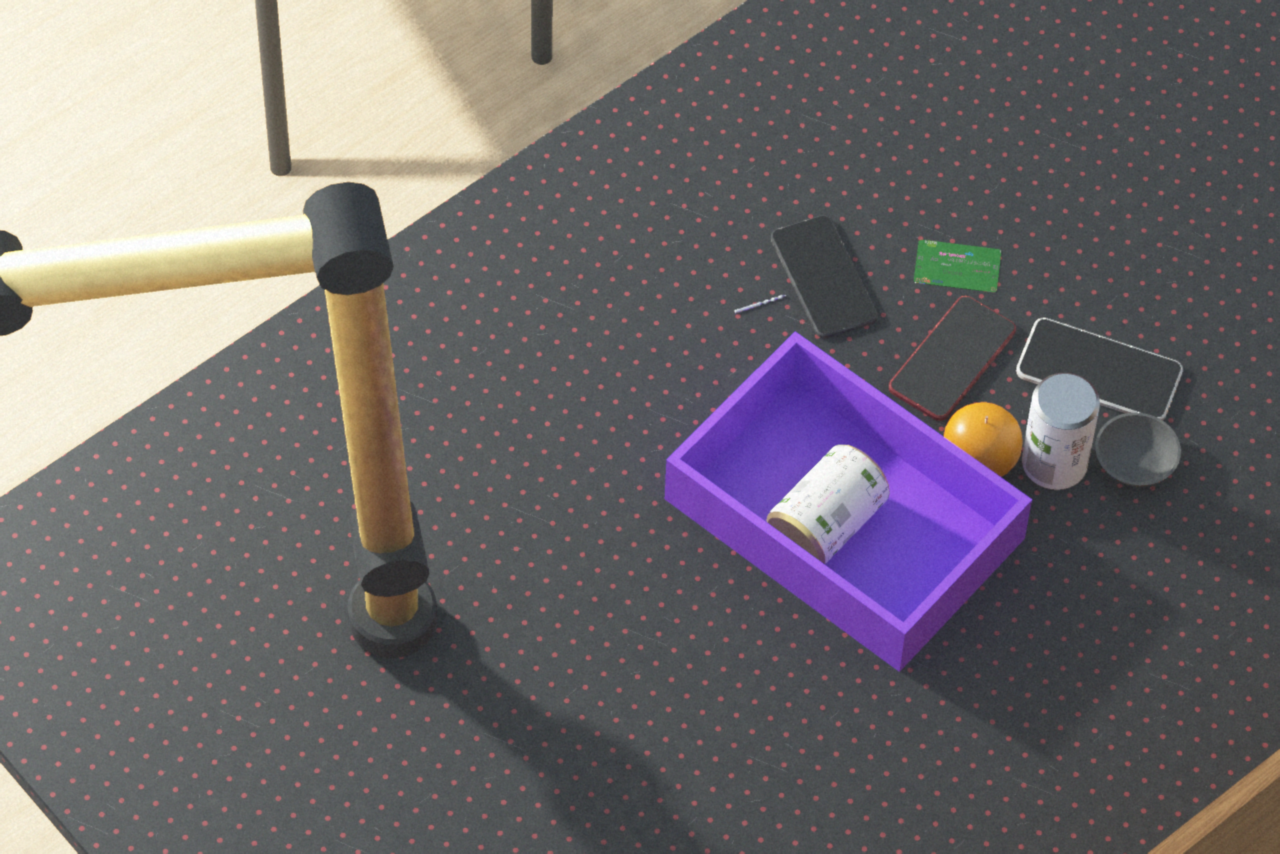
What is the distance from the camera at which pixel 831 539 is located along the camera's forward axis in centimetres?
426.6

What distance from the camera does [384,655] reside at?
4.245 meters

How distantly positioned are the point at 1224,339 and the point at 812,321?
0.423 metres

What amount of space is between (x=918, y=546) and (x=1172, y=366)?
13.39 inches

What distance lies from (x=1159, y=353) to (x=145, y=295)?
155.2 centimetres

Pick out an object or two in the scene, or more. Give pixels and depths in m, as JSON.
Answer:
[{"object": "can", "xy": [1060, 431], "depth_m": 4.272}, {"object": "phone", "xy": [824, 276], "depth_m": 4.491}]

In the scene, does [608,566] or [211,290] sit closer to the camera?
[608,566]

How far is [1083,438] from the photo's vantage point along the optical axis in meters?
4.292

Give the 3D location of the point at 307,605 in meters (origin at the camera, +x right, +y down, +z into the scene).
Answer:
(-0.326, 0.175, 4.282)

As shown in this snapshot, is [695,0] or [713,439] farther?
[695,0]

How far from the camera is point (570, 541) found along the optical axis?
4.327 m

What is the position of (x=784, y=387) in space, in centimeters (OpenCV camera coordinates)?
(14.6, -4.0, 441.9)

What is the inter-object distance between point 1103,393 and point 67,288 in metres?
1.158

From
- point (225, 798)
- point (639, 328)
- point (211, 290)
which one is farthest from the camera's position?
point (211, 290)

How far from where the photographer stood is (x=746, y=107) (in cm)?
461.4

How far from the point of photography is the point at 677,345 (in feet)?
14.608

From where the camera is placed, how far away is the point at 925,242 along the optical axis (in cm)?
452.5

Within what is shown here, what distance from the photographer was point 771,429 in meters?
4.397
